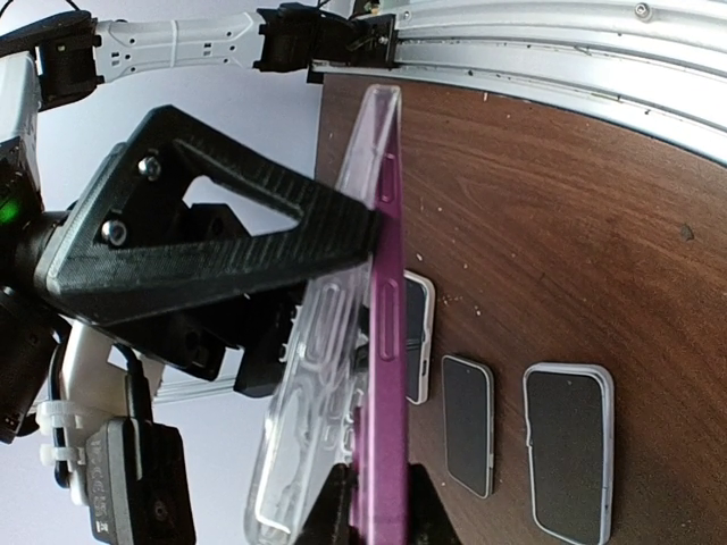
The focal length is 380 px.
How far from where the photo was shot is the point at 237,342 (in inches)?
6.48

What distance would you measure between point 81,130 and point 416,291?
2.088 feet

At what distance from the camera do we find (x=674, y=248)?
0.170 meters

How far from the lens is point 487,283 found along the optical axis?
318mm

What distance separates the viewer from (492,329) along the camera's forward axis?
320 mm

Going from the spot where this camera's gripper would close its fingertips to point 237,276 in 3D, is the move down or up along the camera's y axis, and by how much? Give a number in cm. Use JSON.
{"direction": "up", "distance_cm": 5.5}

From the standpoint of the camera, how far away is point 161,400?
84.0 cm

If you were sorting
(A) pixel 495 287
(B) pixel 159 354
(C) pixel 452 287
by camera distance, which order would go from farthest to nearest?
(C) pixel 452 287
(A) pixel 495 287
(B) pixel 159 354

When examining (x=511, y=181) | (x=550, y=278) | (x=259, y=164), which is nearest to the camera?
(x=259, y=164)

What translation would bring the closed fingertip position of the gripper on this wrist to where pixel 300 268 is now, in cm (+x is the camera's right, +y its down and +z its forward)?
(-1.8, -5.6, -0.8)

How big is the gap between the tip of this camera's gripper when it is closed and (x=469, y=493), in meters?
0.343

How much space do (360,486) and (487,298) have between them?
0.905ft

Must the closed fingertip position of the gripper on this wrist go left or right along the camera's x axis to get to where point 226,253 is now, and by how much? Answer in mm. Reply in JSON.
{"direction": "left", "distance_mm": 35}

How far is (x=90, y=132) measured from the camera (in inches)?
20.19

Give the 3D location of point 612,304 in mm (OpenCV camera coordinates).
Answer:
(153, 13, 212)

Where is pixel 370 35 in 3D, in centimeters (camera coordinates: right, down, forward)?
(-0.4, -31.2, 41.2)

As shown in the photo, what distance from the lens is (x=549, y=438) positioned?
252 mm

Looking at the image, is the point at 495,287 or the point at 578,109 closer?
the point at 578,109

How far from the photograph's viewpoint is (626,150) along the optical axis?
187mm

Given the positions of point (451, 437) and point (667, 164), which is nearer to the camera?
point (667, 164)

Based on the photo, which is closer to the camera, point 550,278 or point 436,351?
point 550,278

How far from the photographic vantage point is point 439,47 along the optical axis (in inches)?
12.78

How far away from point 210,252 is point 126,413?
84mm

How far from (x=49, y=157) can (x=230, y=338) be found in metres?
0.665

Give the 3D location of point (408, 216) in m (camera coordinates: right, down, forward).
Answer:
(0.038, -0.075, 0.419)

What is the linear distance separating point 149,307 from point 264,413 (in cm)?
86.0

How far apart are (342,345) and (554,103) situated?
0.785 feet
